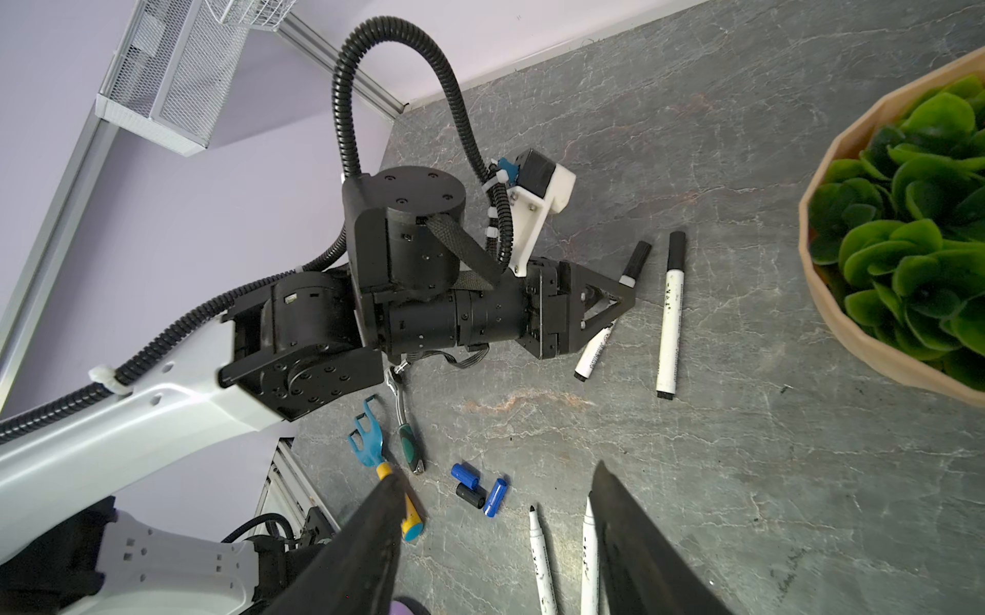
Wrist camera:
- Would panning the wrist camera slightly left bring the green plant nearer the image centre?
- No
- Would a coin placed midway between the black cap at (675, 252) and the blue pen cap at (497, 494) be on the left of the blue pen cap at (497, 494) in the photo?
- No
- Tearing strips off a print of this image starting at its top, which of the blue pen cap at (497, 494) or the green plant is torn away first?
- The green plant
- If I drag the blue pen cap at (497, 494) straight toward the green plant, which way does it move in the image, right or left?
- Right
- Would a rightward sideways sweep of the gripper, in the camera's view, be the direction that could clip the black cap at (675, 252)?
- Yes
